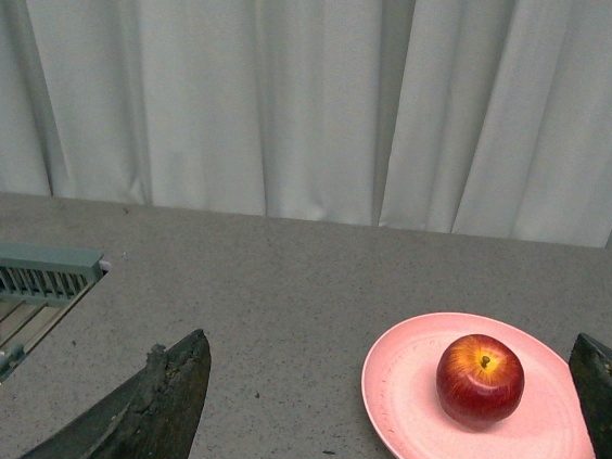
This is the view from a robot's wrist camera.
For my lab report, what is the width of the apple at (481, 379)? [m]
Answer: Around 0.078 m, I'd say.
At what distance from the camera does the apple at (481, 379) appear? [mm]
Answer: 383 mm, roughly.
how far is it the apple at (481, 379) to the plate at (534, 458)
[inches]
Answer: I'd say 3.6 in.
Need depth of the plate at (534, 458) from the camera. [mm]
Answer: Roughly 391 mm.
